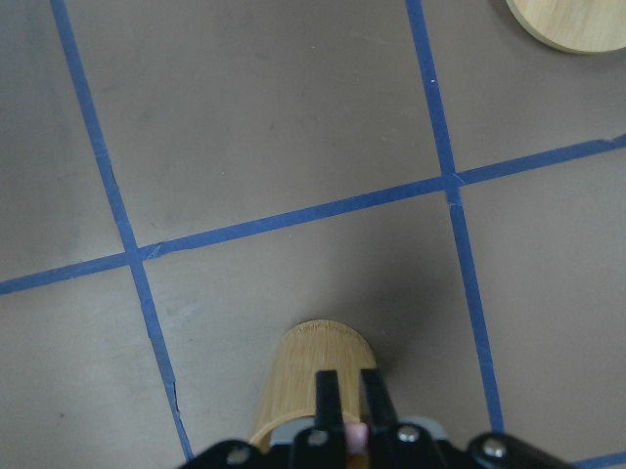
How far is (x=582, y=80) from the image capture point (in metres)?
0.309

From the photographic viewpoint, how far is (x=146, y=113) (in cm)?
32.1

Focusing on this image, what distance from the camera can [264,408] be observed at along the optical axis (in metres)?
0.233

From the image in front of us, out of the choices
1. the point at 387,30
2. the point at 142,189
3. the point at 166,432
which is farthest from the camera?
the point at 166,432

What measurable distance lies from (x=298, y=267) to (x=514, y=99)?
7.59 inches

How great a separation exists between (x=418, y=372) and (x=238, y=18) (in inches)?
11.34

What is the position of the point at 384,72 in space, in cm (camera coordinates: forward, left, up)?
(31.3, -4.6, 11.0)

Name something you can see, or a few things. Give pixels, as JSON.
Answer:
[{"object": "cylinder", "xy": [313, 366]}]

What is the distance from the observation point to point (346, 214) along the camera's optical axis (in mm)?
328

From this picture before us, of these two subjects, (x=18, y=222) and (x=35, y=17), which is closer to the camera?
(x=35, y=17)

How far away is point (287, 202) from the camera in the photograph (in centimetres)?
32.8

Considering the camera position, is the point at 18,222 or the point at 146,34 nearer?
the point at 146,34

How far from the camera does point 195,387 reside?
351mm

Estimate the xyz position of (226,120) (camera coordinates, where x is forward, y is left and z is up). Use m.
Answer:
(0.321, 0.066, 0.079)

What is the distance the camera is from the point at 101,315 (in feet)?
1.130

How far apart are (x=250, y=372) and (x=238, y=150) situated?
0.552ft

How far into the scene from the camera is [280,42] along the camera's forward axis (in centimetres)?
31.2

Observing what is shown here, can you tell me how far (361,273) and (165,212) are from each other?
5.92 inches
